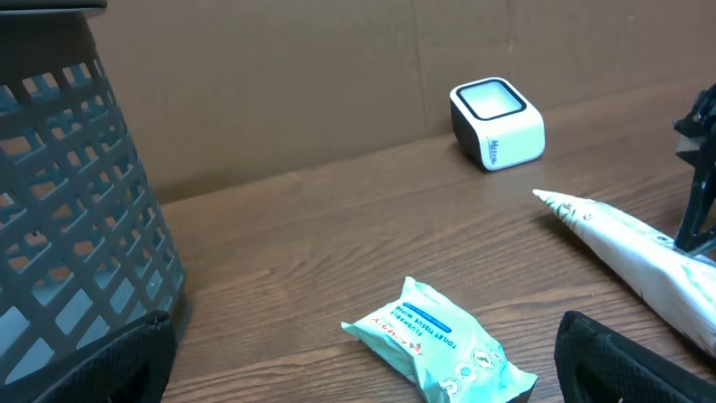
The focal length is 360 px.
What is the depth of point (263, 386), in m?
0.28
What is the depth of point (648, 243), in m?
0.27
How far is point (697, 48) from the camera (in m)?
0.60
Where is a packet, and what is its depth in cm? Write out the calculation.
Pixel: (426, 336)
Opposite edges: (414, 382), (470, 315)
Size in pixels = sqrt((470 - 414)**2 + (382 - 315)**2) = 87 px
Actual size ~ 6.1 cm
Depth = focal length * actual size / size in pixels = 360 * 6.1 / 87 = 25.2 cm
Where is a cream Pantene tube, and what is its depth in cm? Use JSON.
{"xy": [669, 278], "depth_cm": 23.9}
